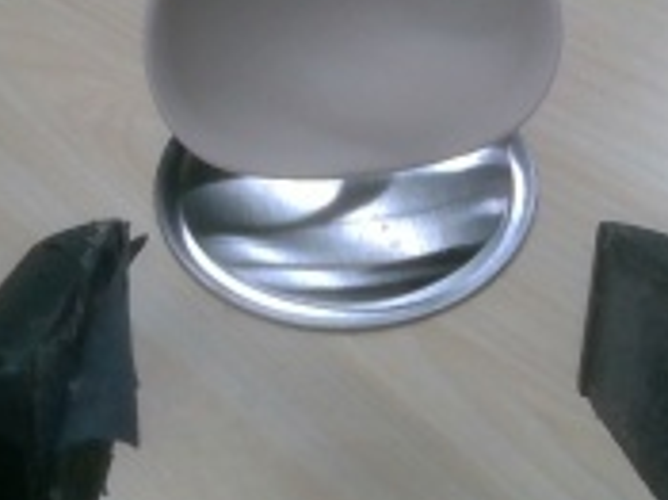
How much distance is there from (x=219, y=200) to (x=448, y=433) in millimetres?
121

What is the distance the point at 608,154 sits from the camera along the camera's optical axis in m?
0.332

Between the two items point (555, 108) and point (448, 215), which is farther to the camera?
point (555, 108)

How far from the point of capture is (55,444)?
0.072 meters

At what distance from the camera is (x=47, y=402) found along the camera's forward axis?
0.070m

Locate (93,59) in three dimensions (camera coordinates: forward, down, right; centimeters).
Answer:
(37.6, -8.9, -11.2)

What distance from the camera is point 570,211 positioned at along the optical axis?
1.031ft

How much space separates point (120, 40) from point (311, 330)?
187mm

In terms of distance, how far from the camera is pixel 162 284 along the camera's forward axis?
29.7cm

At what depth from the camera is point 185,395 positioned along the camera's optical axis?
0.269 metres

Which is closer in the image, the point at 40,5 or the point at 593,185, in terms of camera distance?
the point at 593,185

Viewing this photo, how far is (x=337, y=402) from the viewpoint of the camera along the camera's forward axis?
26.8 centimetres

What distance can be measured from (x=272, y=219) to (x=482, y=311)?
0.082m

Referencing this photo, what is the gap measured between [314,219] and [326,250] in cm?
1.4

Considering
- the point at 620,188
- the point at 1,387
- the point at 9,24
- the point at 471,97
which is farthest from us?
the point at 9,24

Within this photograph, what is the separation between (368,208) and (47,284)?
0.762ft

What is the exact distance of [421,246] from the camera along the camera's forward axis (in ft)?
0.984

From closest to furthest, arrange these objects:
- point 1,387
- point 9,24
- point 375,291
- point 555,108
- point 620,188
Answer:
1. point 1,387
2. point 375,291
3. point 620,188
4. point 555,108
5. point 9,24

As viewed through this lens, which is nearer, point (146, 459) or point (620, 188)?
point (146, 459)

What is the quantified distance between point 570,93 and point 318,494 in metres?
0.203

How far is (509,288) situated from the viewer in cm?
29.4

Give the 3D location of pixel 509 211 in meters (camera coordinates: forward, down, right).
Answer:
(0.309, -0.014, 0.064)

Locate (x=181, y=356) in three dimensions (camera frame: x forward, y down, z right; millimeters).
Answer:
(279, 36, -52)
